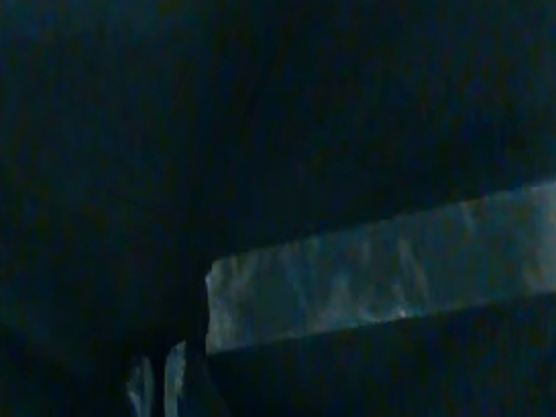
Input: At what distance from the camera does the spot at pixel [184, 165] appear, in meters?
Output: 0.122 meters
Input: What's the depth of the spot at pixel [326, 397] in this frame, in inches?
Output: 5.0 inches
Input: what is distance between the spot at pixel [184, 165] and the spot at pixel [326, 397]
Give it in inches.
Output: 2.0 inches
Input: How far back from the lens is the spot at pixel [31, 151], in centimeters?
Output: 11.6 centimeters
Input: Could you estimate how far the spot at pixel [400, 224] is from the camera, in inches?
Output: 5.2 inches
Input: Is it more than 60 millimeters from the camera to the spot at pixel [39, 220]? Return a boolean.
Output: true
